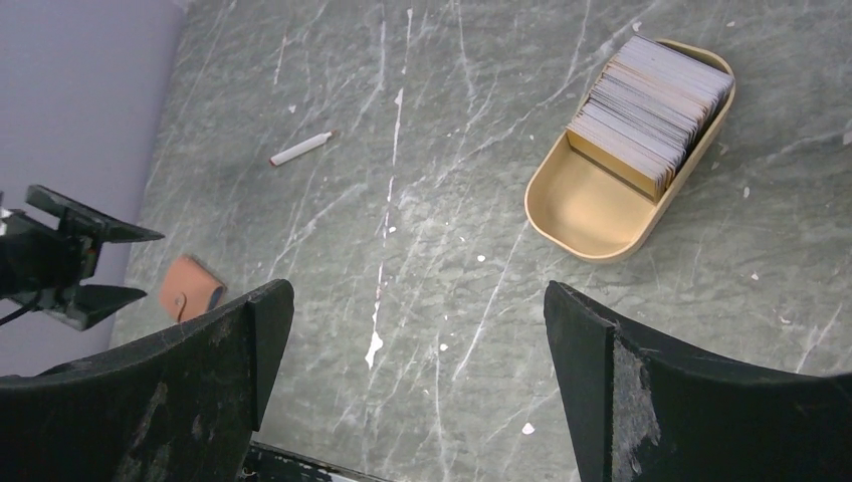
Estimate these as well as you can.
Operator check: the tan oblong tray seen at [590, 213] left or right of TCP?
Right.
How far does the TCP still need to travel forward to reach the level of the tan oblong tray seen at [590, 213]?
18.9 cm.
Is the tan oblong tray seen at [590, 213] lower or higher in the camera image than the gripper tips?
Higher.
